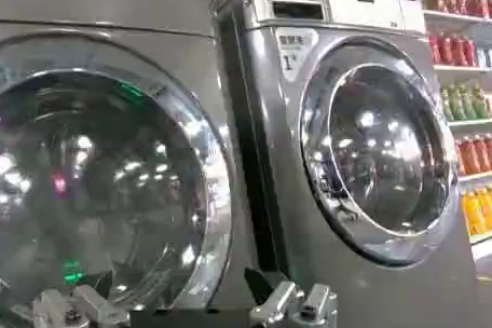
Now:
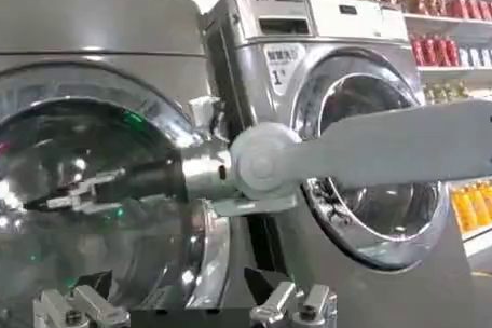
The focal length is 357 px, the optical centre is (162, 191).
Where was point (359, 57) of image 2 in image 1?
[374, 47]
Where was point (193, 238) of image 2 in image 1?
[194, 227]
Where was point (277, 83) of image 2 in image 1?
[288, 68]
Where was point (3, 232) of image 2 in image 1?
[2, 209]
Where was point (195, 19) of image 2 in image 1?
[207, 0]
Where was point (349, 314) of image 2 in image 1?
[351, 308]
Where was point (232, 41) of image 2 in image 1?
[243, 23]
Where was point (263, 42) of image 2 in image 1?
[276, 26]
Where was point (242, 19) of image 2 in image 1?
[254, 1]
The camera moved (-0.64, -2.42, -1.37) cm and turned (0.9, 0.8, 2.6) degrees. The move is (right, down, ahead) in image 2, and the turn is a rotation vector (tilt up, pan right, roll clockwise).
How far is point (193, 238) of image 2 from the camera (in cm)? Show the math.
Match in image 1: (194, 227)
Lens distortion: small
With the camera's turn undone = (194, 227) rotated by (-0.9, -0.8, -2.6) degrees = (191, 231)
Disparity in y = 231 - 238 = -7 px, too small to triangulate
Depth by eye ~ 65.6 cm
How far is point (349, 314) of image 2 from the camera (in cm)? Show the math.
Match in image 1: (351, 308)
Lens distortion: small
With the camera's turn undone = (351, 308) rotated by (-0.9, -0.8, -2.6) degrees = (351, 305)
Disparity in y = 305 - 314 = -9 px, too small to triangulate
Depth by eye ~ 80.1 cm
